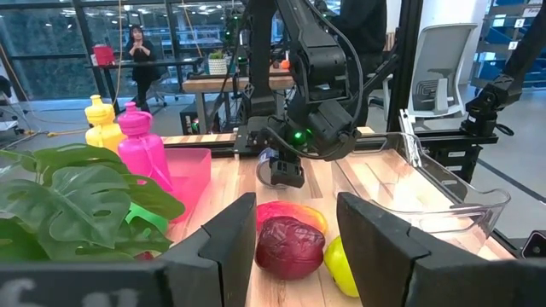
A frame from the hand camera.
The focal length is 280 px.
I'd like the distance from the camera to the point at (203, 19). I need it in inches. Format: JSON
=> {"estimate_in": 157.1}
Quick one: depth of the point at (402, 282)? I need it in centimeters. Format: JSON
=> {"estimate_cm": 6.3}
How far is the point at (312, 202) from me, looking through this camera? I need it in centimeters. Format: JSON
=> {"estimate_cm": 52.3}
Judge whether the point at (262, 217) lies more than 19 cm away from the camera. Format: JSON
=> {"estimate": true}
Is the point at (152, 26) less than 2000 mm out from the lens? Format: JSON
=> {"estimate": false}
